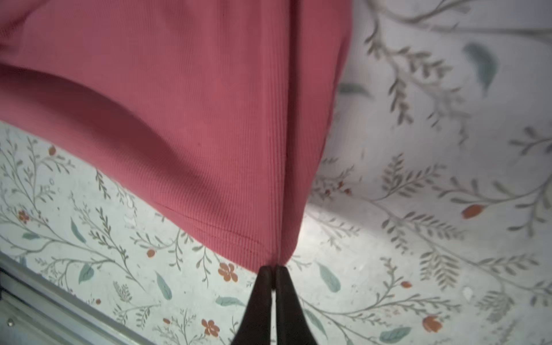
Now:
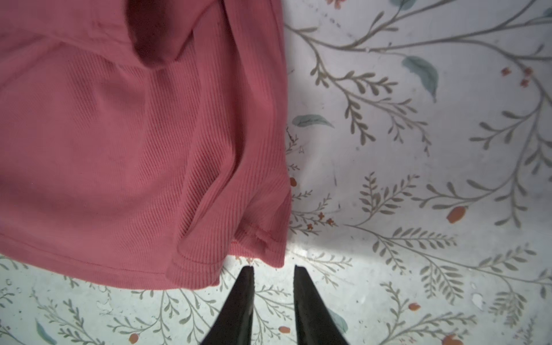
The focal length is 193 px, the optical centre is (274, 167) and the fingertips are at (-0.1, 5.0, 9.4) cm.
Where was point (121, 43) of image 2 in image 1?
out of view
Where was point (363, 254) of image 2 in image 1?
[372, 227]
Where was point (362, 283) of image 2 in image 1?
[363, 253]
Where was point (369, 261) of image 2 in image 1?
[375, 235]
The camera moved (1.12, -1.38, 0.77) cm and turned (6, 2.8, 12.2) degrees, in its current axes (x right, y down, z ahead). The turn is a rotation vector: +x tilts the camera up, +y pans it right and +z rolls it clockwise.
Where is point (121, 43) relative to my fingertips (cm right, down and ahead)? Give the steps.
Match in image 1: out of view, so can't triangulate
Depth: about 8.7 cm
Right of the camera: about -6.9 cm
Down from the camera: about -5.2 cm
From the fingertips = (right, down, depth) - fingertips = (-6.9, -5.2, 8.7) - (-0.1, 5.0, 9.4) = (-6.8, -10.2, -0.7) cm
Between the fingers? no
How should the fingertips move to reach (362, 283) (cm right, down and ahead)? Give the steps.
Match in image 1: (363, 253)
Lens distortion: small
Without the rotation = (363, 253) rotated by (-6, -2.8, -12.2) degrees = (374, 255)
Parallax in y = 255 - 283 = -28 px
Pixels from centre = 255 - 167 = 88 px
Depth = (focal length * move down - pixels from centre * move ahead) / parallax = (193 * (-1.38) - 88 * 0.77) / (-28) = (-266.34 - 67.76) / (-28) = -334.1 / (-28) = 11.9 cm
Right of the camera: about 5.4 cm
Down from the camera: about 6.7 cm
From the fingertips = (right, down, depth) - fingertips = (5.4, 6.7, 11.9) - (-0.1, 5.0, 9.4) = (5.5, 1.7, 2.5) cm
Between the fingers? no
